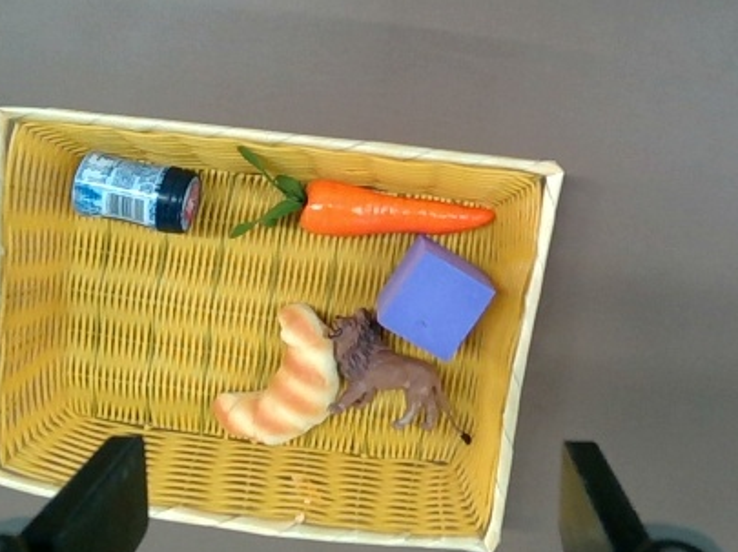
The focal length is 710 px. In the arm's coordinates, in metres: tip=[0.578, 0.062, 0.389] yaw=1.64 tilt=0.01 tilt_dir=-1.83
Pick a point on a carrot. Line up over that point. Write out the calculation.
Carrot: pixel (336, 206)
Where the gripper would land: (393, 226)
Offset right in the picture ~ -0.041 m
Offset up in the picture ~ 0.017 m
Picture right, in the arm's axes = (cos(yaw), sin(yaw)) = (cos(1.64), sin(1.64)) = (-0.069, 0.998)
Picture up, in the arm's axes = (-sin(yaw), cos(yaw)) = (-0.998, -0.069)
Move = offset right * picture right + offset up * picture up = -0.041 * (-0.069, 0.998) + 0.017 * (-0.998, -0.069) = (-0.014, -0.042) m
Goal = tip + move = (0.578, 0.062) + (-0.014, -0.042) = (0.564, 0.020) m
Length of the move = sqrt((-0.014)**2 + (-0.042)**2) = 0.044 m
Lined up to begin with (within 0.02 m)? 0.044 >= 0.02, so no
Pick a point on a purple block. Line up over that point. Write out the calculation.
Purple block: pixel (436, 296)
Where the gripper would land: (393, 226)
Offset right in the picture ~ 0.029 m
Offset up in the picture ~ -0.043 m
Picture right, in the arm's axes = (cos(yaw), sin(yaw)) = (cos(1.64), sin(1.64)) = (-0.069, 0.998)
Picture up, in the arm's axes = (-sin(yaw), cos(yaw)) = (-0.998, -0.069)
Move = offset right * picture right + offset up * picture up = 0.029 * (-0.069, 0.998) + (-0.043) * (-0.998, -0.069) = (0.041, 0.032) m
Goal = tip + move = (0.578, 0.062) + (0.041, 0.032) = (0.619, 0.094) m
Length of the move = sqrt(0.041**2 + 0.032**2) = 0.052 m
Lined up to begin with (within 0.02 m)? 0.052 >= 0.02, so no
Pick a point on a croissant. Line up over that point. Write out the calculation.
Croissant: pixel (279, 414)
Where the gripper would land: (393, 226)
Offset right in the picture ~ -0.088 m
Offset up in the picture ~ -0.141 m
Picture right, in the arm's axes = (cos(yaw), sin(yaw)) = (cos(1.64), sin(1.64)) = (-0.069, 0.998)
Picture up, in the arm's axes = (-sin(yaw), cos(yaw)) = (-0.998, -0.069)
Move = offset right * picture right + offset up * picture up = -0.088 * (-0.069, 0.998) + (-0.141) * (-0.998, -0.069) = (0.147, -0.078) m
Goal = tip + move = (0.578, 0.062) + (0.147, -0.078) = (0.725, -0.016) m
Length of the move = sqrt(0.147**2 + (-0.078)**2) = 0.166 m
Lined up to begin with (within 0.02 m)? 0.166 >= 0.02, so no
